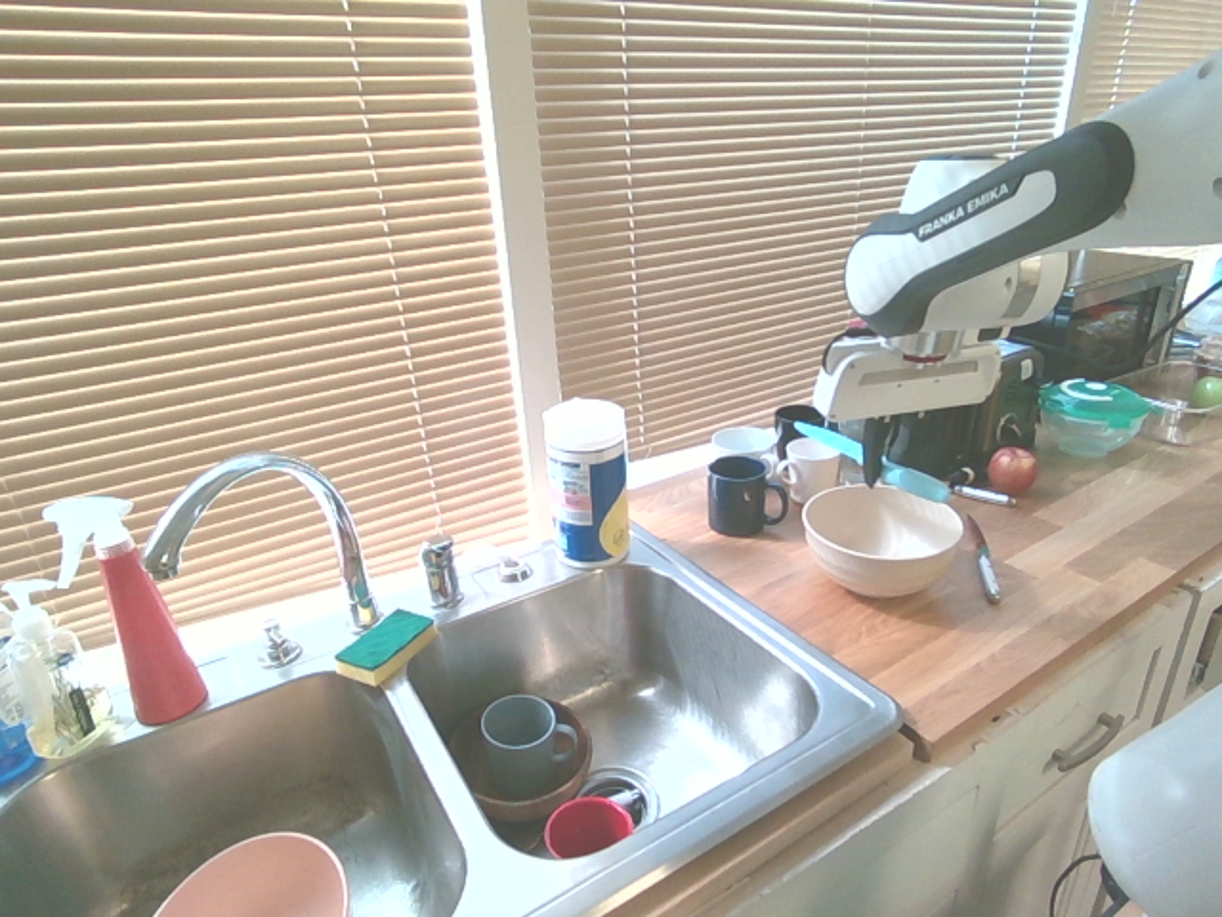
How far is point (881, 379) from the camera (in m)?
0.775
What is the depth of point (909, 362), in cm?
76.0
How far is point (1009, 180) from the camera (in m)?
0.493
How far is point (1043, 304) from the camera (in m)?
0.627
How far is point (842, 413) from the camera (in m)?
0.782
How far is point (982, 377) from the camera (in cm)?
80.3
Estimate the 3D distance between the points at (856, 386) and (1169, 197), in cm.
35.5
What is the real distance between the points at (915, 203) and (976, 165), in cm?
5.6
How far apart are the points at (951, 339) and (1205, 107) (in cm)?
33.9
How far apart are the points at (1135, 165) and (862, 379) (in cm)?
35.0
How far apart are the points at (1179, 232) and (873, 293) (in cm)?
20.8
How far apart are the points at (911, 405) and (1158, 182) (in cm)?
38.5
